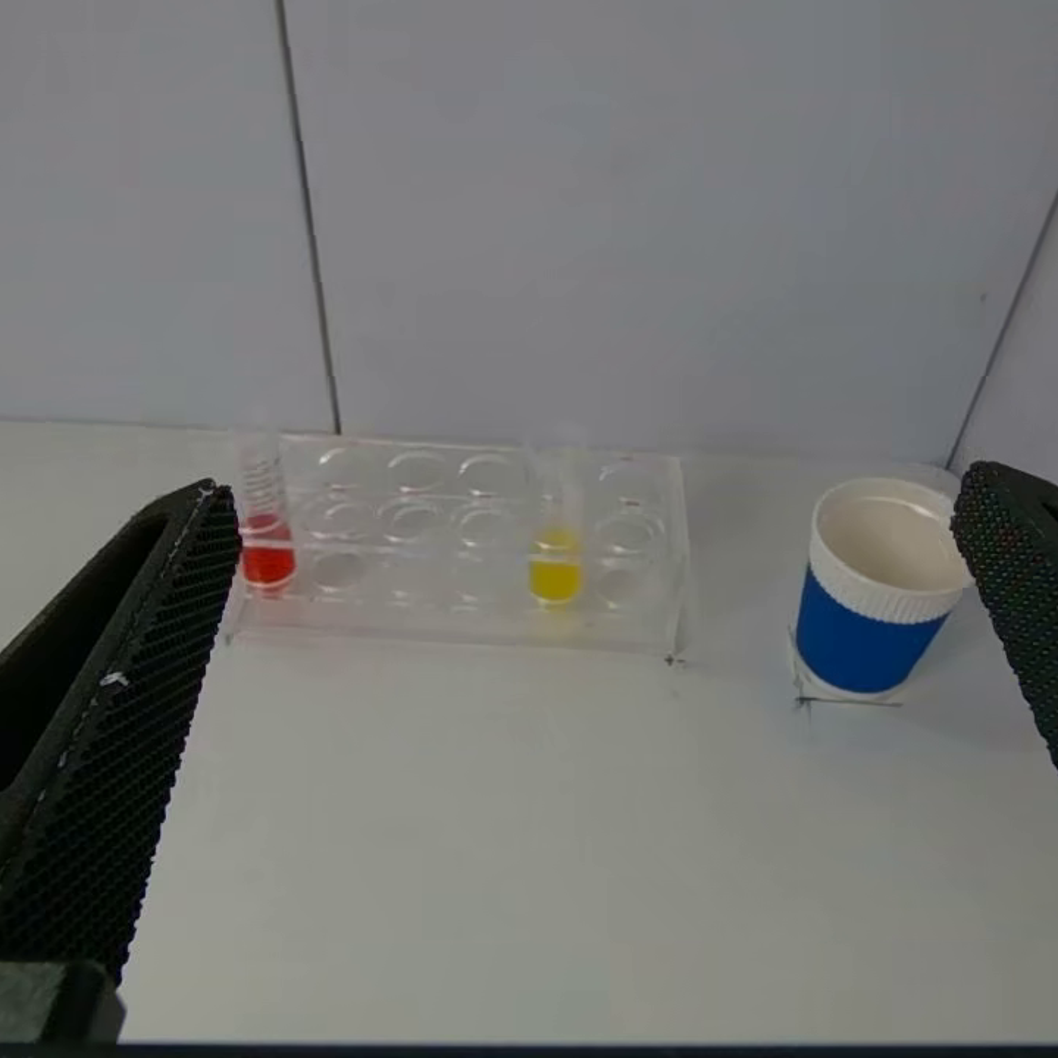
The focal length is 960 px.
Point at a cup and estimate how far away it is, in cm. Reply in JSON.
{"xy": [885, 578], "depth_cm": 44.9}
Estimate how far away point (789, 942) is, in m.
0.389
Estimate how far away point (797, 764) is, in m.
0.451
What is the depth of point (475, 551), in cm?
51.4
